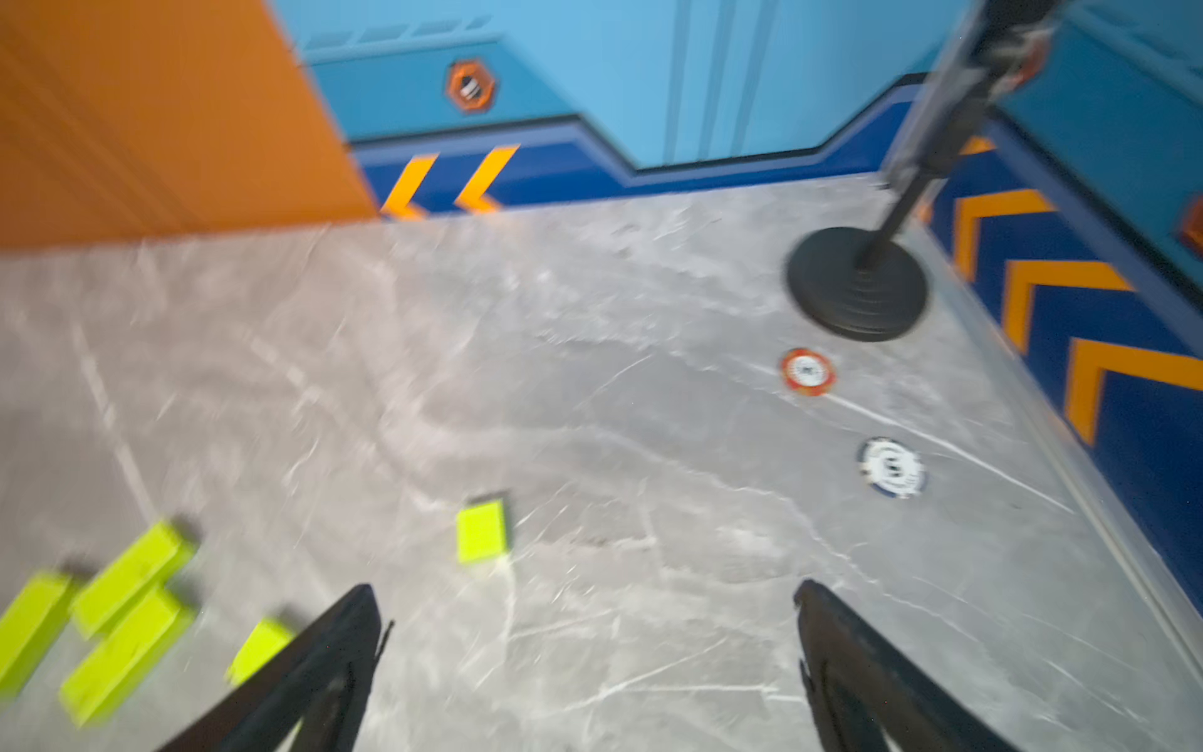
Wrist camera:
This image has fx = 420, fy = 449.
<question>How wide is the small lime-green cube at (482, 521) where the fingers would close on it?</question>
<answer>0.032 metres</answer>
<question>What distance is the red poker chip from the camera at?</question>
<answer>0.339 metres</answer>
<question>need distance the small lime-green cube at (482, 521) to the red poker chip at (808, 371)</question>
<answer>0.270 metres</answer>
